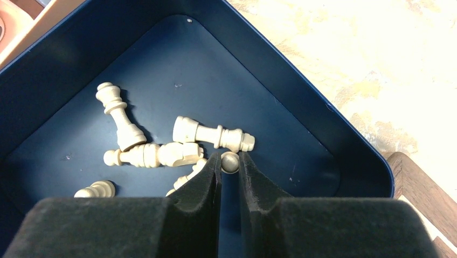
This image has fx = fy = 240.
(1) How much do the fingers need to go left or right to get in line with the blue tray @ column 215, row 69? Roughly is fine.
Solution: left by 1 cm
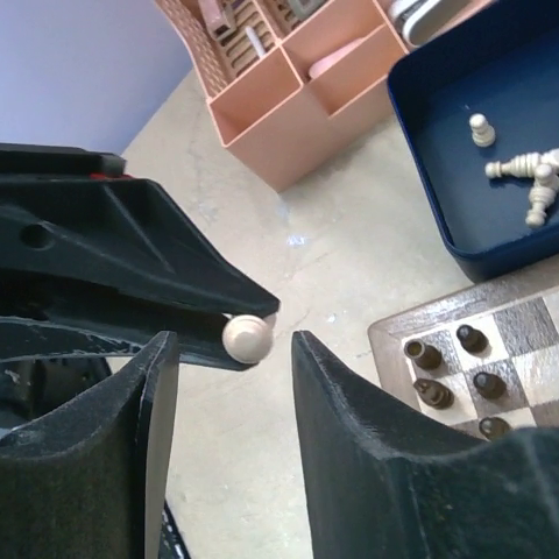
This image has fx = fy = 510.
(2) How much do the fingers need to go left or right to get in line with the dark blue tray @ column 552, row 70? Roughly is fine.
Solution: right by 24 cm
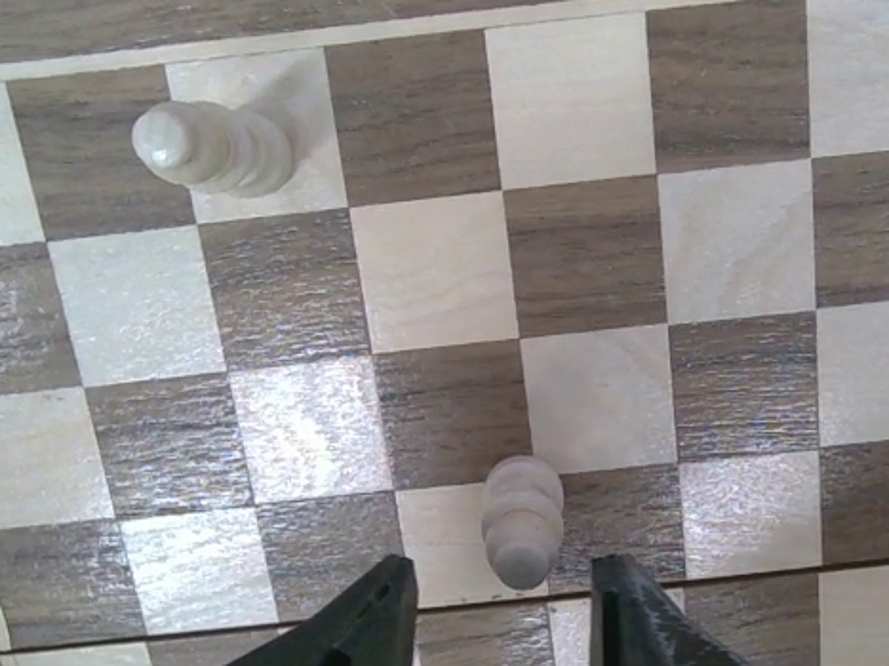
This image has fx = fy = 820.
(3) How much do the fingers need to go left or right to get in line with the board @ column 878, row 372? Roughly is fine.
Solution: right by 8 cm
